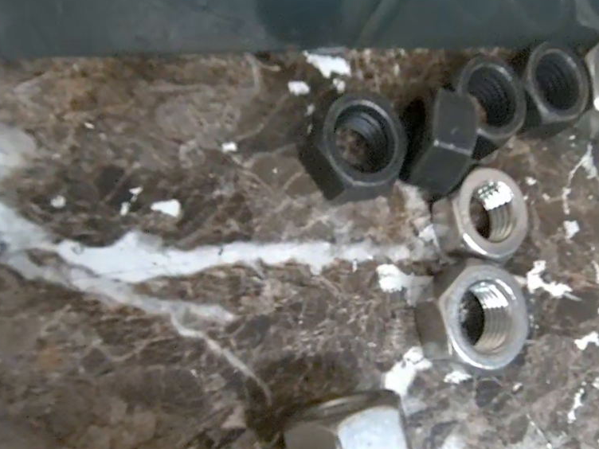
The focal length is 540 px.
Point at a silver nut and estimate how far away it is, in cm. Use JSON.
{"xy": [455, 318], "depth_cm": 12.2}
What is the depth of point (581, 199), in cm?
15.7
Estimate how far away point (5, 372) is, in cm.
10.0
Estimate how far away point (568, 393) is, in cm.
14.8
